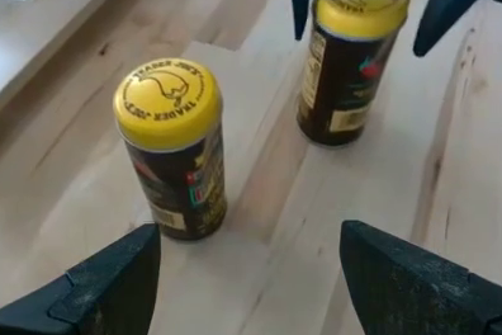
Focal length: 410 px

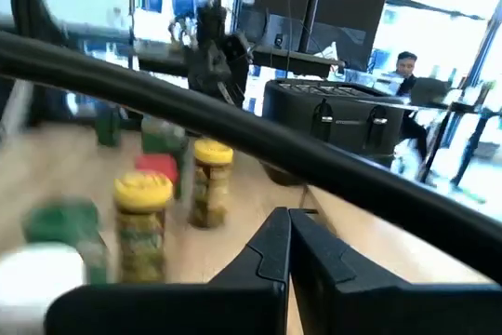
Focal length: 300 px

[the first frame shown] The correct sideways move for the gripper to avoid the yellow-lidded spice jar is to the right.
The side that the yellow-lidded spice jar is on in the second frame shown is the left.
